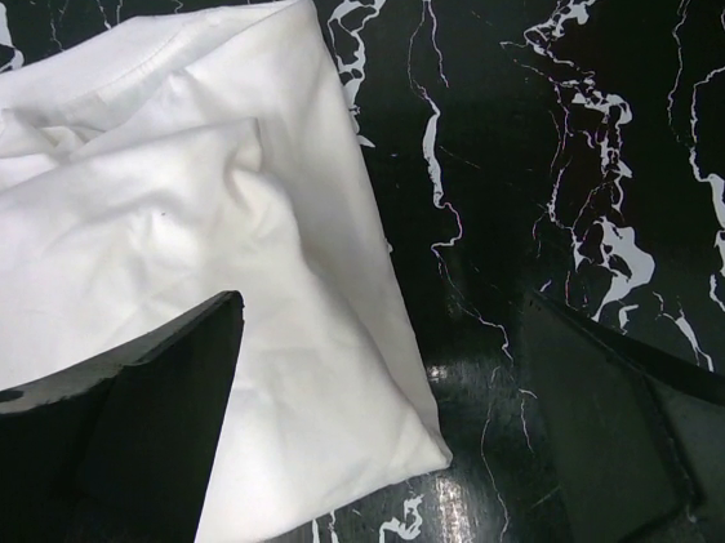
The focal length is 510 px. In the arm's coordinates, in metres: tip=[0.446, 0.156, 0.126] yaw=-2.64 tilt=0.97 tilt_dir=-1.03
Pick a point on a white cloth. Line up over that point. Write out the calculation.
White cloth: pixel (163, 165)
Going straight down, the gripper lands at: (393, 298)
Error right in the picture ~ -0.097 m
Error up in the picture ~ 0.059 m
Picture right, in the arm's axes = (cos(yaw), sin(yaw)) = (cos(-2.64), sin(-2.64)) = (-0.877, -0.481)
Picture up, in the arm's axes = (-sin(yaw), cos(yaw)) = (0.481, -0.877)
Move = error right * picture right + error up * picture up = -0.097 * (-0.877, -0.481) + 0.059 * (0.481, -0.877) = (0.113, -0.005) m
Goal = tip + move = (0.446, 0.156) + (0.113, -0.005) = (0.559, 0.151) m
Distance to move = sqrt(0.113**2 + (-0.005)**2) = 0.113 m
Lined up before moving (within 0.02 m)? 0.113 >= 0.02, so no
